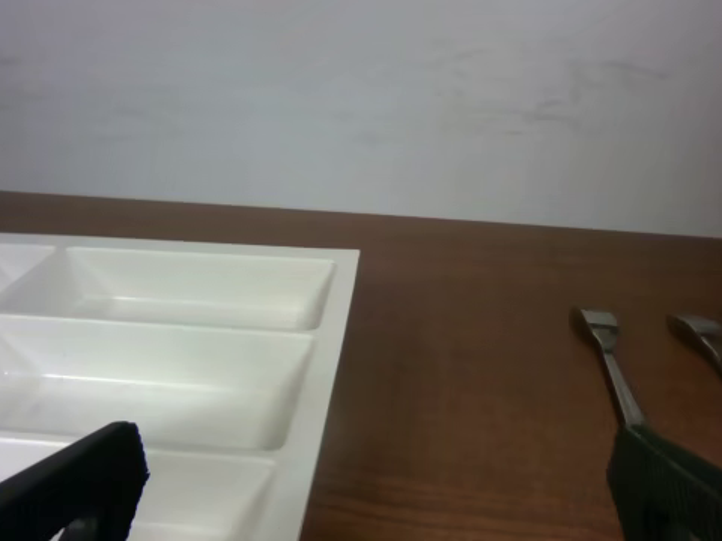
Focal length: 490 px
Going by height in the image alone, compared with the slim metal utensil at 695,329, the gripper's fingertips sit lower.
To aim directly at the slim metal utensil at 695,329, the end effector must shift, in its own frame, down.
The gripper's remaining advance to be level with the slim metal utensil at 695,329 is 27.6 cm.
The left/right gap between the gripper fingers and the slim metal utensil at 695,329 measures 26.8 cm to the right.
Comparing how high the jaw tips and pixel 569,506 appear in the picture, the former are higher.
